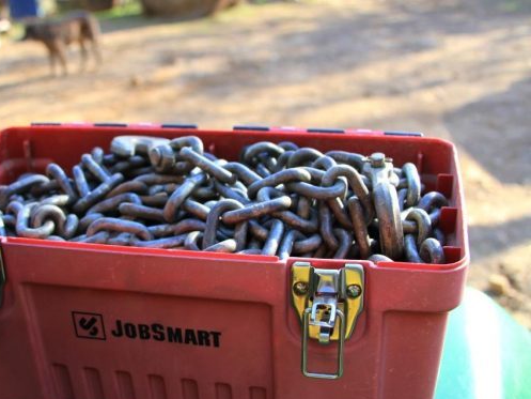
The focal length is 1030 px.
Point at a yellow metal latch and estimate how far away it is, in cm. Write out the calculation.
Location: (327, 306)
Edges: (323, 378), (328, 270)
Size in pixels = sqrt((328 - 323)^2 + (378 - 270)^2) = 108 px
True size: about 8.0 cm
Distance = focal length * true size / size in pixels = 1030 * 8.0 / 108 = 76.3 cm
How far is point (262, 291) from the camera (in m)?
0.778
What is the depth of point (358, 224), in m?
0.857
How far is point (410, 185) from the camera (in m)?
0.918
